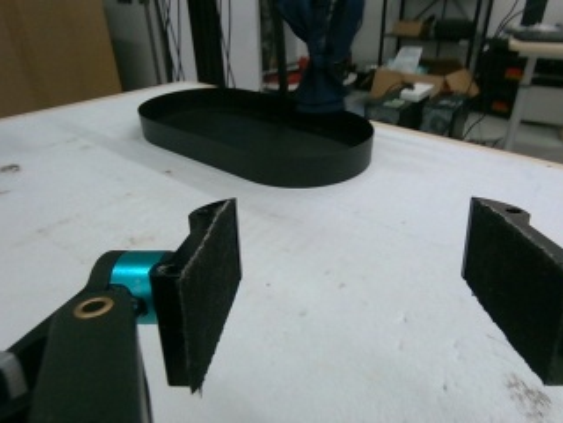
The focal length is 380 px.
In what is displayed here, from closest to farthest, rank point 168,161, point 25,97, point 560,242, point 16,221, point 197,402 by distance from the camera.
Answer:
point 197,402 < point 560,242 < point 16,221 < point 168,161 < point 25,97

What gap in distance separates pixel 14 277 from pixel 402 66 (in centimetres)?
281.4

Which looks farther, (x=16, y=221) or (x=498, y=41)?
(x=498, y=41)

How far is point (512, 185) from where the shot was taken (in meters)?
0.33

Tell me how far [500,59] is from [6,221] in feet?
9.46

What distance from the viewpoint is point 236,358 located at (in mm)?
190

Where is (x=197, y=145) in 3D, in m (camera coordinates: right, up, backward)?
(-0.081, 0.065, -0.384)

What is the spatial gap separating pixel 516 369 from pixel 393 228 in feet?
0.42

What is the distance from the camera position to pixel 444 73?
258.8 centimetres

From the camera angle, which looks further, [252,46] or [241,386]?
[252,46]

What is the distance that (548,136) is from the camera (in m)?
2.26

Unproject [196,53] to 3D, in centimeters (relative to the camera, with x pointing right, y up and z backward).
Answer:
(-30.1, 56.2, -139.0)

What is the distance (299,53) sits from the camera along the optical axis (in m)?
3.27

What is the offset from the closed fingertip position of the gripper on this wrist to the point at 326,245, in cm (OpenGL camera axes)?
(1.4, -1.8, -15.6)

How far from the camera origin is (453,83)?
7.996 ft

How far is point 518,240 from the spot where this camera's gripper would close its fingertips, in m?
0.05

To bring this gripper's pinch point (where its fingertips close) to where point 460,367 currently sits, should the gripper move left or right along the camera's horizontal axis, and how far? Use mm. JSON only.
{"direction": "right", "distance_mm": 68}

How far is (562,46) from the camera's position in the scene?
1.10 m

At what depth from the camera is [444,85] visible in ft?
7.89

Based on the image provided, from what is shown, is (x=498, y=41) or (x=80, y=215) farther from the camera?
(x=498, y=41)

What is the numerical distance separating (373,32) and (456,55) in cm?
75.0

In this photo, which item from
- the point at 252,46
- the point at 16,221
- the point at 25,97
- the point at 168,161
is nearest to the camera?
the point at 16,221

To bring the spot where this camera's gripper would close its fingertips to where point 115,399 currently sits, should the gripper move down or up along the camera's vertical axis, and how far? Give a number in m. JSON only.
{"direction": "down", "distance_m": 0.016}

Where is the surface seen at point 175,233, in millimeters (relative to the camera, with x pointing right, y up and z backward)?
(-77, -16, -287)

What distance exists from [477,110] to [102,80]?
2364mm

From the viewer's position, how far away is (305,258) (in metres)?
0.26

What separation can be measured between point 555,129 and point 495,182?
260.9 centimetres
